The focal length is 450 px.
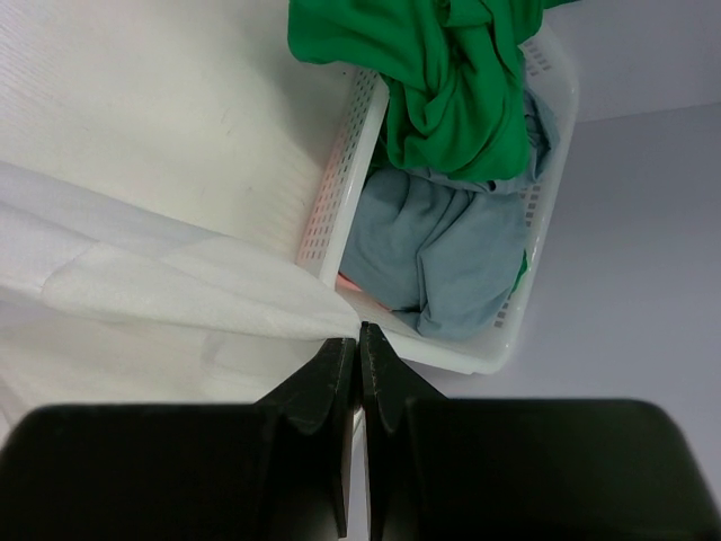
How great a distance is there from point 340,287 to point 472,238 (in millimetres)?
127

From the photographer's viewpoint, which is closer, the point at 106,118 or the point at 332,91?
the point at 106,118

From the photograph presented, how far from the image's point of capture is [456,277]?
0.398m

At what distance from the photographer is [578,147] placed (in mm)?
531

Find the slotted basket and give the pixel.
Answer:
(336, 195)

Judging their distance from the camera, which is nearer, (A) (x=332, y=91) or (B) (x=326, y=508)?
(B) (x=326, y=508)

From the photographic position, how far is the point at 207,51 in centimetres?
34.0

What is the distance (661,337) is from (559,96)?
0.905 ft

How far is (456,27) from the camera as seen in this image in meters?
0.270

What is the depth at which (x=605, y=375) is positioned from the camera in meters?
0.399

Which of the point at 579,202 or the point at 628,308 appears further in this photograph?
the point at 579,202

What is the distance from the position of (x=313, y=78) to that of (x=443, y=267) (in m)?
0.206

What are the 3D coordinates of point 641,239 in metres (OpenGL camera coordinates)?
(0.280, 0.029, -0.432)

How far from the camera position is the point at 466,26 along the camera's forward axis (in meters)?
0.270

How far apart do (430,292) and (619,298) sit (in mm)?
188

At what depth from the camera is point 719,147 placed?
42.2cm

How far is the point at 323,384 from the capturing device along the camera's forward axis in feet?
0.292

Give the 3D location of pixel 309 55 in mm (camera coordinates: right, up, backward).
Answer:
(-34, 151, -314)
